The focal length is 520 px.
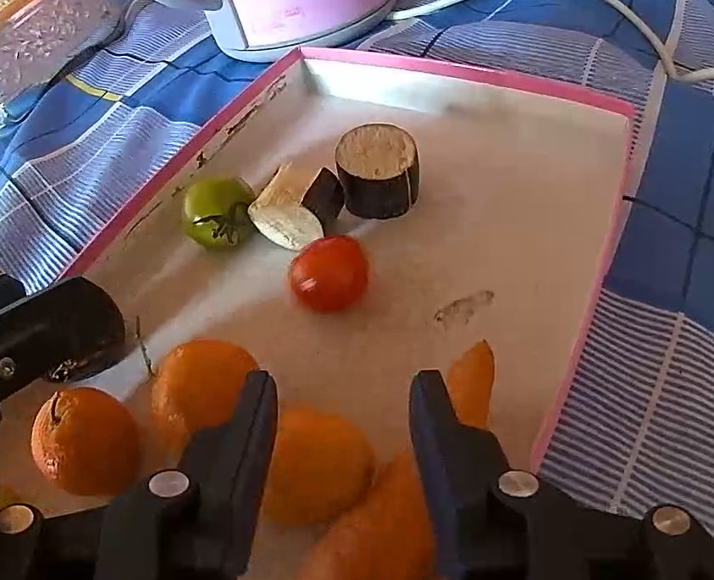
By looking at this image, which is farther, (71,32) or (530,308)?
(71,32)

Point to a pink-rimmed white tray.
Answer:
(599,213)

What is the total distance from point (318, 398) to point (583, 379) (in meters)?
0.09

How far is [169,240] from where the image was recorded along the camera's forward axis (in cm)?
22.9

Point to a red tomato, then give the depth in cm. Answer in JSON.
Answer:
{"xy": [328, 274], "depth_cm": 17.9}

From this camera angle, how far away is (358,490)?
13.5 centimetres

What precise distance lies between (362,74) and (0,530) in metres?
0.26

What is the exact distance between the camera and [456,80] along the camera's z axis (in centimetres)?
23.7

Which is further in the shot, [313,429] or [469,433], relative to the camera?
[313,429]

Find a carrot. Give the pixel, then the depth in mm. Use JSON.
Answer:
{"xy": [366, 560], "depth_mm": 118}

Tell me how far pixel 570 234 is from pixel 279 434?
0.14m

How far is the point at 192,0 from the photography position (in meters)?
0.27

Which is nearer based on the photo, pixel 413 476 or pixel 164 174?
pixel 413 476

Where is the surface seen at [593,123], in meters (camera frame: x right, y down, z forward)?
(0.107, -0.073, 0.208)

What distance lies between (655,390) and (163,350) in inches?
7.28

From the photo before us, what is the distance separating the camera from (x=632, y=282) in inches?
7.26

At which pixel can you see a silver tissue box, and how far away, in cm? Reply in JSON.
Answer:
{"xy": [31, 35], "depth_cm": 35.9}

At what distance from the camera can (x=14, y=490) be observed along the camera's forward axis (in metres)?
0.17

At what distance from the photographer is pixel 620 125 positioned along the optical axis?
19.7cm

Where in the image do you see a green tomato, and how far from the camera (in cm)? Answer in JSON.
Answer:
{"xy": [213, 209], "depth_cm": 20.3}

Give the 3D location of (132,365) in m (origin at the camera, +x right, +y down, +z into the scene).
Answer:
(-0.090, 0.032, 0.195)

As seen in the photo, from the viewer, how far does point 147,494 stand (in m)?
0.07
